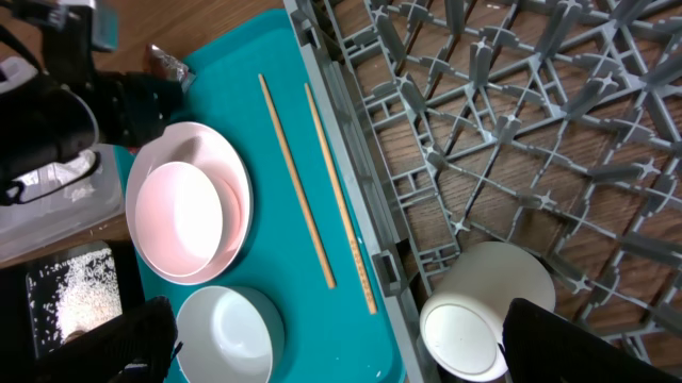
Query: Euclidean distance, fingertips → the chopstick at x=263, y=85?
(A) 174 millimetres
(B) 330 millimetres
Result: B
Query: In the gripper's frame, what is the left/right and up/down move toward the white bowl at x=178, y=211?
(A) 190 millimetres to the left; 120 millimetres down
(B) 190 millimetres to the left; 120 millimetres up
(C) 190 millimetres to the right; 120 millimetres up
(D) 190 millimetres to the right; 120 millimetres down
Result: A
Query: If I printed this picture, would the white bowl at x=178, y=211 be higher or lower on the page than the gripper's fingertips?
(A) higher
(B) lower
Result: A
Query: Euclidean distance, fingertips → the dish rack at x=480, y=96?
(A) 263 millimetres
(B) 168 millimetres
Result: A
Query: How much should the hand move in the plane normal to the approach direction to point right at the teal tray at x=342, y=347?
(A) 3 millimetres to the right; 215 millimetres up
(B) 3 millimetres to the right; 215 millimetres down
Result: B
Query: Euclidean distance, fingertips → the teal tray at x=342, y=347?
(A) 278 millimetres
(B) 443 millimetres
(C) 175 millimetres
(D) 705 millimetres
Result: A
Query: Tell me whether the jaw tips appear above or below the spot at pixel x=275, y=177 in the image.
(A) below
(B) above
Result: A
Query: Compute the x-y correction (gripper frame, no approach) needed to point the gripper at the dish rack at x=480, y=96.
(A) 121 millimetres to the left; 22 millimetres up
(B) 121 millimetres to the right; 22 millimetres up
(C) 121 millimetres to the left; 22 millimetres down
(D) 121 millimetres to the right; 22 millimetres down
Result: B
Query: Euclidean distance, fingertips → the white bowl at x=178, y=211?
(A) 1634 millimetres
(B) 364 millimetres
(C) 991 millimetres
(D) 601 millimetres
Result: B
